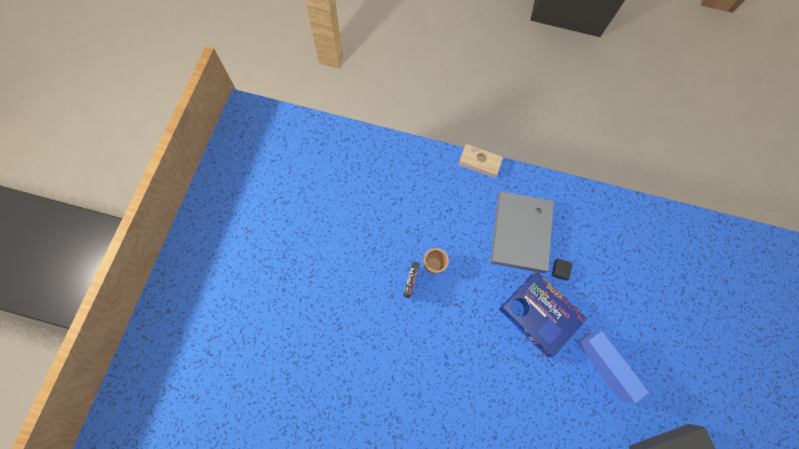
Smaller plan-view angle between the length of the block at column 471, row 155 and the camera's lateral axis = 21 deg
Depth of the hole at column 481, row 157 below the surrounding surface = 18 mm
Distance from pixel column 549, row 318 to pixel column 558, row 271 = 117 mm
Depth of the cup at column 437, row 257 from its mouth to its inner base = 43 mm
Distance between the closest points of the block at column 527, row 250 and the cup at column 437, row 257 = 105 mm
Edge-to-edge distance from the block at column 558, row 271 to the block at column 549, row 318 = 29 mm
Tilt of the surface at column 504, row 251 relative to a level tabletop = 0 deg
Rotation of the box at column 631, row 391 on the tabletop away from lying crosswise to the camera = 57 deg
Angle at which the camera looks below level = 73 deg
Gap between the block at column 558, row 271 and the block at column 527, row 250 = 17 mm
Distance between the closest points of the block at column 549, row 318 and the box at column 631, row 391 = 24 mm
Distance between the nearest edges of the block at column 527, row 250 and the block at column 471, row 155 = 47 mm
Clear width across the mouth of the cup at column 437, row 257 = 47 mm
